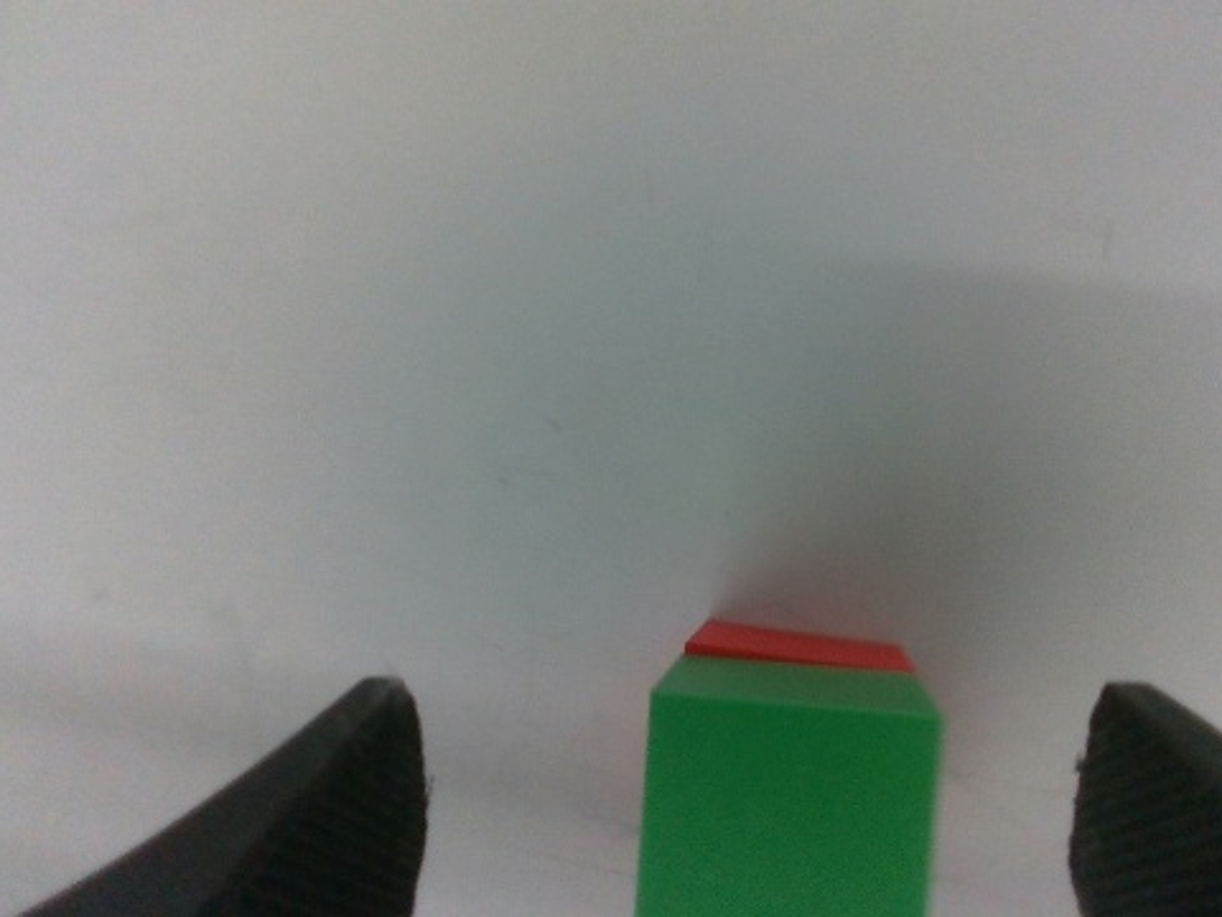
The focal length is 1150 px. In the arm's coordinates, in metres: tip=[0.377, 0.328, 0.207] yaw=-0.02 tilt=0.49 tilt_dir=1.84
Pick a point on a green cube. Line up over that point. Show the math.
Green cube: pixel (793, 747)
Where the gripper would land: (794, 691)
Offset right in the image ≈ -0.001 m
Offset up in the image ≈ -0.009 m
Image right, in the arm's axes = (cos(yaw), sin(yaw)) = (cos(-0.02), sin(-0.02)) = (1.000, -0.020)
Image up, in the arm's axes = (-sin(yaw), cos(yaw)) = (0.020, 1.000)
Move = offset right × image right + offset up × image up = -0.001 × (1.000, -0.020) + (-0.009) × (0.020, 1.000) = (-0.001, -0.009) m
Goal = tip + move = (0.377, 0.328) + (-0.001, -0.009) = (0.376, 0.319) m
Length of the move = √((-0.001)² + (-0.009)²) = 0.009 m
Lined up to begin with (within 0.02 m)? 0.009 < 0.02, so yes
